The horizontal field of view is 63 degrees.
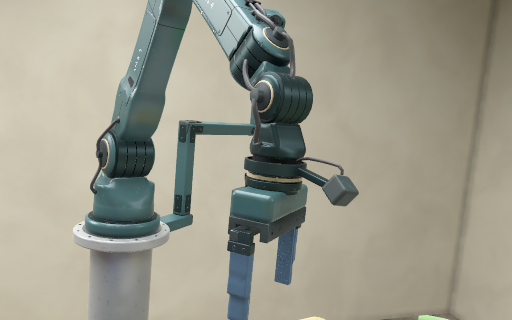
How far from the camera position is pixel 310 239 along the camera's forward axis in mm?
2258

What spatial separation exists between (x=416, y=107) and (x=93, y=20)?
5.693 ft

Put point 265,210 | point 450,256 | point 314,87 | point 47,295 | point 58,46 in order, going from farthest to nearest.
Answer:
point 450,256, point 314,87, point 47,295, point 58,46, point 265,210

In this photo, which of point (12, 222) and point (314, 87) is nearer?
point (12, 222)

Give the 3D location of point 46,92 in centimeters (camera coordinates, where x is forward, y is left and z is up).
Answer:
(175.6, 88.5, 28.5)

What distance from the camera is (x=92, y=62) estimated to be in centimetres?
179.7

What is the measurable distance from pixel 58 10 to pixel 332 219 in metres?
1.659

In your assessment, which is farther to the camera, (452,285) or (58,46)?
(452,285)

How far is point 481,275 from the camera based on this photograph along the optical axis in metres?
2.439

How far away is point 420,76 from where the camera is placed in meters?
2.343

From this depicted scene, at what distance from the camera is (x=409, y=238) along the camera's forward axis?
8.111ft

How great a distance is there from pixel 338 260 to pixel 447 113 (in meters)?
1.070

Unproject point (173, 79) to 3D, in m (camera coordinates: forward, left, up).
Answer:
(1.915, 0.380, 0.371)

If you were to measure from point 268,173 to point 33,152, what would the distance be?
164.8cm

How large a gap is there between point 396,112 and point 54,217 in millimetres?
1819

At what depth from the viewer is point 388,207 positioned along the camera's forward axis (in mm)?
2394

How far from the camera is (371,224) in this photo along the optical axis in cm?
237.2

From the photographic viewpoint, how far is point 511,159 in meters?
2.290

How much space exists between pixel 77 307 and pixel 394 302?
5.789 ft

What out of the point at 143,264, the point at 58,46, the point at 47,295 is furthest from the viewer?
the point at 47,295

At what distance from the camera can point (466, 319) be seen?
252.6 cm

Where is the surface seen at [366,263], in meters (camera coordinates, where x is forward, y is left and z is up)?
(2.397, -0.637, -0.597)

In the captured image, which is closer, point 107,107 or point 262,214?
point 262,214
